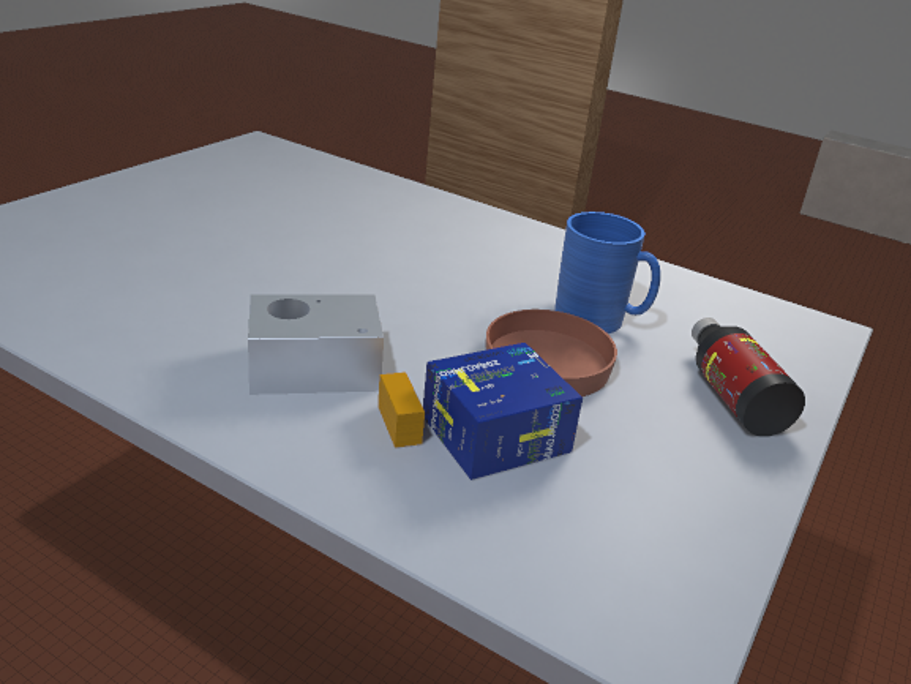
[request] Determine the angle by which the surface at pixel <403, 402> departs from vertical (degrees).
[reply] about 89 deg
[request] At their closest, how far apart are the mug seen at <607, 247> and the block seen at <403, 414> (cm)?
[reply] about 24 cm
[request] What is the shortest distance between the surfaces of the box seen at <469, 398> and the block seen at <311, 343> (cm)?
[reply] about 5 cm
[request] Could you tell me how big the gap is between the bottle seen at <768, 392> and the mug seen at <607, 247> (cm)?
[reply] about 5 cm
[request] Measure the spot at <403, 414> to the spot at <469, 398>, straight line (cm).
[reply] about 6 cm
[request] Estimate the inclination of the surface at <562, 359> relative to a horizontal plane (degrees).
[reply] about 0 deg
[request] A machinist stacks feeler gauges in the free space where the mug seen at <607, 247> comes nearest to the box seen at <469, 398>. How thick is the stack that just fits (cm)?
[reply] about 15 cm
